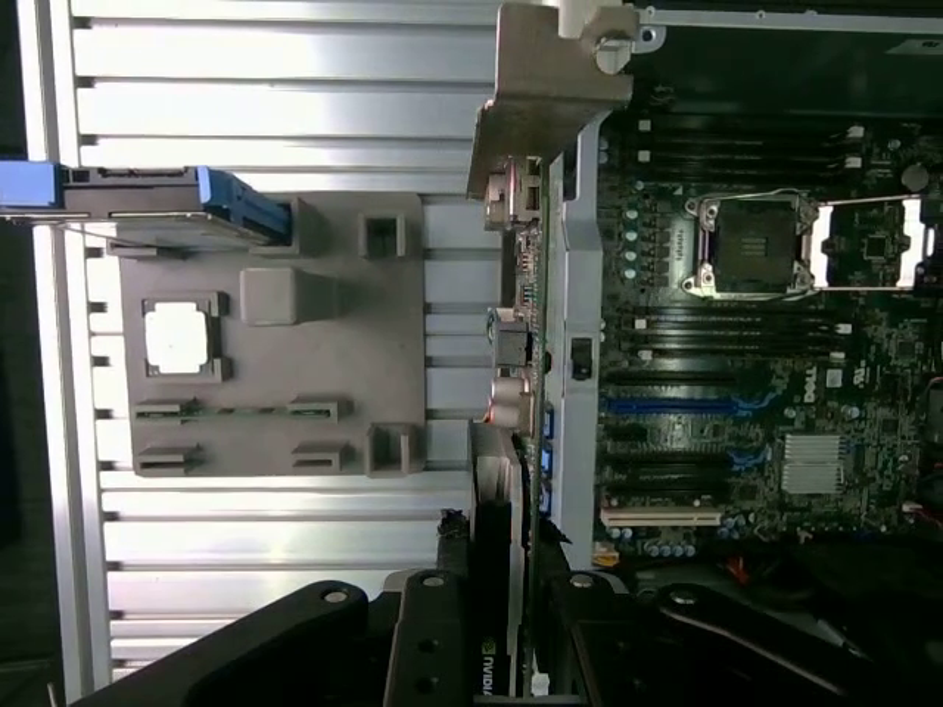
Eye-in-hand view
[request] To bring the motherboard near <771, 345> over to the CPU socket, does the robot need to move it down or up in the image?
[reply] up
[request] Based on the image, is the CPU socket more than 40 mm across?
[reply] yes
